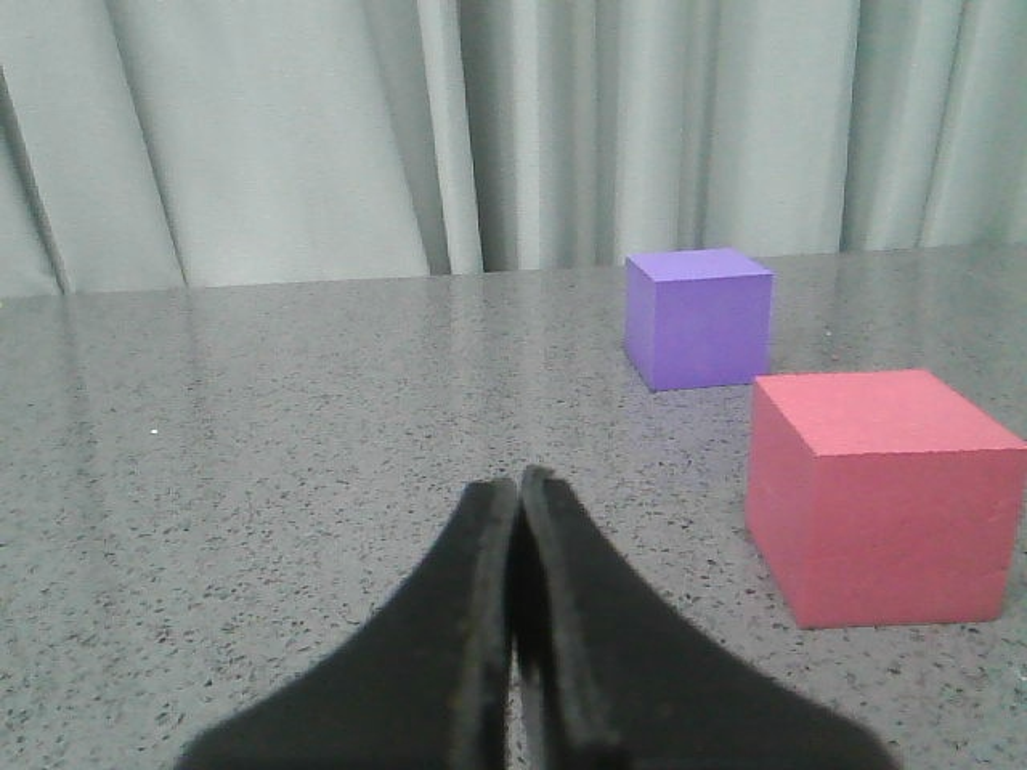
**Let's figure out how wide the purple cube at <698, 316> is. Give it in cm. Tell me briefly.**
Width-wise, the purple cube at <698, 316> comes in at 8.0 cm.

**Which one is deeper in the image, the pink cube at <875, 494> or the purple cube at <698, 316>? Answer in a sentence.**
Seen from the camera, of the purple cube at <698, 316> and the pink cube at <875, 494> the further one is the purple cube.

